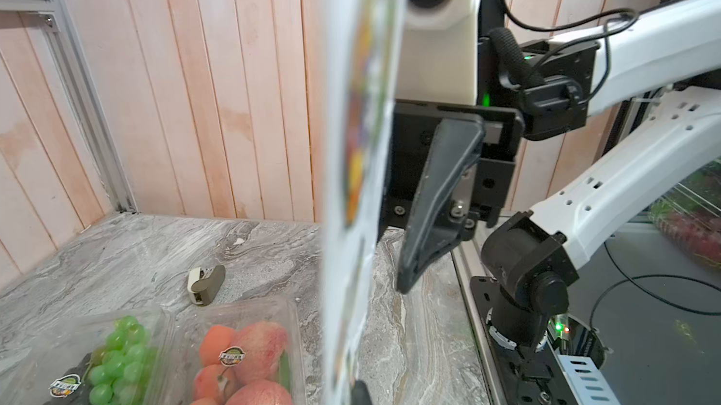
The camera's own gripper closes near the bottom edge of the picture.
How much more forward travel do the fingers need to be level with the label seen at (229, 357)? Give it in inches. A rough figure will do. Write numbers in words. Six inches.
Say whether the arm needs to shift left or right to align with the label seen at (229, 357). Left.
